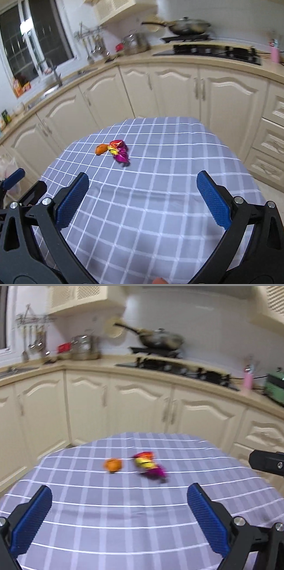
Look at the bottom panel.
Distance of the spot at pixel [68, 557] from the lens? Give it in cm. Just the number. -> 14.2
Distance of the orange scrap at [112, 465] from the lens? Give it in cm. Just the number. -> 29.7
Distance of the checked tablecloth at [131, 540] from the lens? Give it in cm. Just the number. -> 18.2
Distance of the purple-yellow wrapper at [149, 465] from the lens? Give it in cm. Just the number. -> 28.4
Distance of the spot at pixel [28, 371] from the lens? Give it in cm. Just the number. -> 85.0
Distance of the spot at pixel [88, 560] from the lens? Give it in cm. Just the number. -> 14.6
